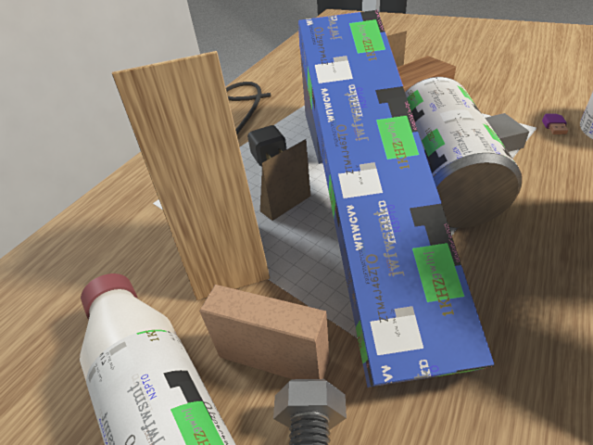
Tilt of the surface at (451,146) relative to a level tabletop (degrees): 25
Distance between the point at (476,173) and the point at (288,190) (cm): 14
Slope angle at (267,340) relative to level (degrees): 90
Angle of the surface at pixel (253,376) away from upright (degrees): 90
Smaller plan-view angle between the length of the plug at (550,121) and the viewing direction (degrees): 13
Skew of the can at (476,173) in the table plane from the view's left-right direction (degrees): 89
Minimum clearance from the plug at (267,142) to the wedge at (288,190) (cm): 3
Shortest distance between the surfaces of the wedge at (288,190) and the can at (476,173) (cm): 8
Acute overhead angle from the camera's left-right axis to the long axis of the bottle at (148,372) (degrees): 56
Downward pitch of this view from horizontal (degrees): 43
